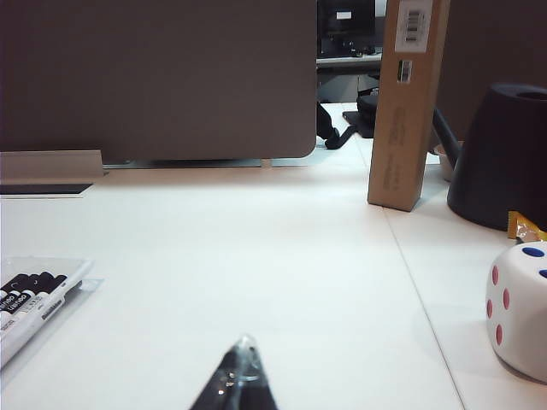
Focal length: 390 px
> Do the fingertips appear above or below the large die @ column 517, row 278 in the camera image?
Below.
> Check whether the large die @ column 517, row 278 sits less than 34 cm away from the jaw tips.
Yep.
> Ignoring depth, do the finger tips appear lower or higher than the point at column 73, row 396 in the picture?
Higher.
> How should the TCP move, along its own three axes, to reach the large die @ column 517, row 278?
18.0 cm right, 11.4 cm down, 15.6 cm forward.
